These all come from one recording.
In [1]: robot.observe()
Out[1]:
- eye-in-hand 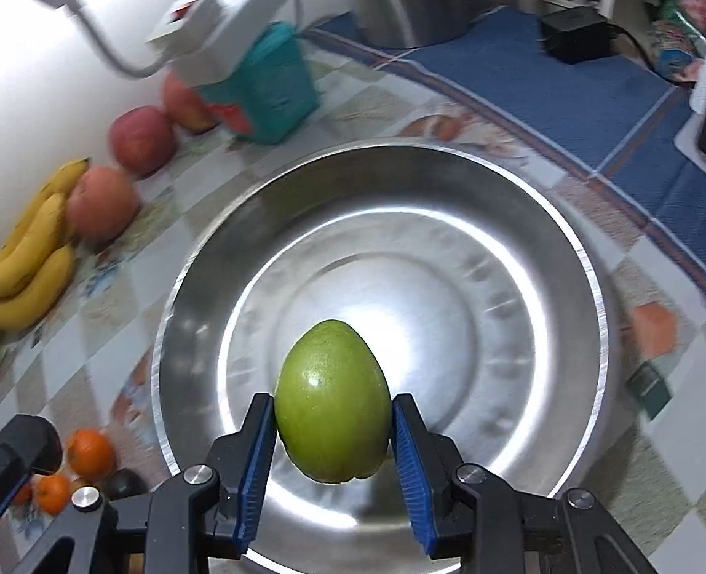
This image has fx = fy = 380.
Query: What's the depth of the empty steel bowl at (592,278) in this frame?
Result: roughly 5.6 in
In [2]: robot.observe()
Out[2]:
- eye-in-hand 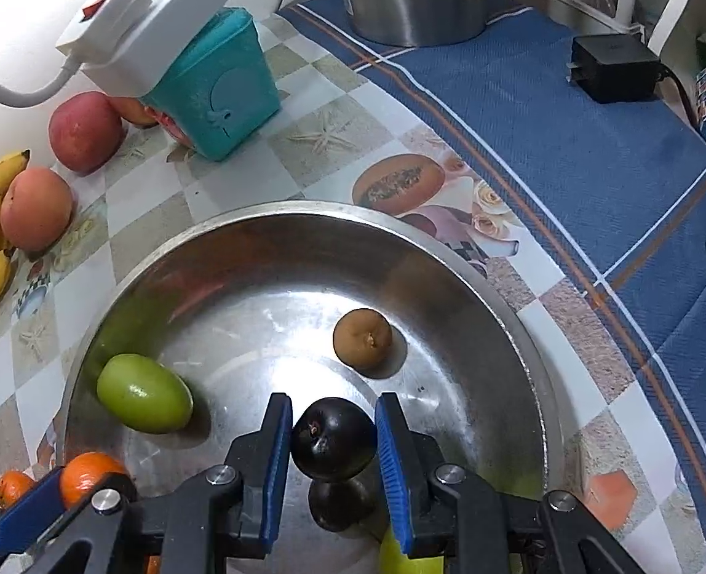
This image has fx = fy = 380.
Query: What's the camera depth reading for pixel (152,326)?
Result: roughly 7.1 in
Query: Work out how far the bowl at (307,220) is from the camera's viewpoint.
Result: roughly 6.6 in
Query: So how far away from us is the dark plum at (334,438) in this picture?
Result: roughly 4.3 in
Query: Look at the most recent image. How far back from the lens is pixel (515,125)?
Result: roughly 8.2 in
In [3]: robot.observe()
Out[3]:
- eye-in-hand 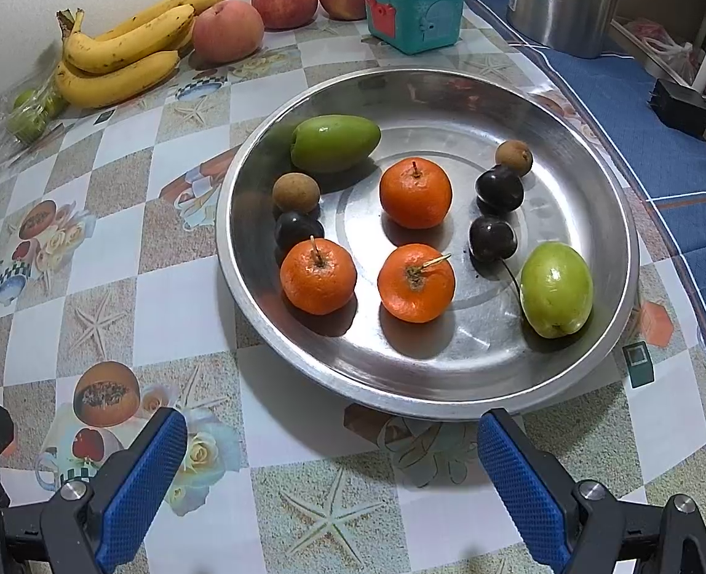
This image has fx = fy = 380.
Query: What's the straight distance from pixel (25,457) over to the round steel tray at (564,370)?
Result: roughly 12.4 in
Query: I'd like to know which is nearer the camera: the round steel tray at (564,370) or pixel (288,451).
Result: the round steel tray at (564,370)
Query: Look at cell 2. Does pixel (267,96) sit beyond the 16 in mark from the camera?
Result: no
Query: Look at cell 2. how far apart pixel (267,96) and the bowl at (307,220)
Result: roughly 5.0 in
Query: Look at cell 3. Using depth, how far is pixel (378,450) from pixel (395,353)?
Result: roughly 1.9 in
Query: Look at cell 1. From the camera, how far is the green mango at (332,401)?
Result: roughly 4.1 in
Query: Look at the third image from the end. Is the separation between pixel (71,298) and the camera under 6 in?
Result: no
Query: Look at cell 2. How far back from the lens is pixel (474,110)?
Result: roughly 8.6 in
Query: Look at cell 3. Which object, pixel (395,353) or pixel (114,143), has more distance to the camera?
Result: pixel (114,143)
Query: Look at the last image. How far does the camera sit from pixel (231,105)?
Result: roughly 11.1 in
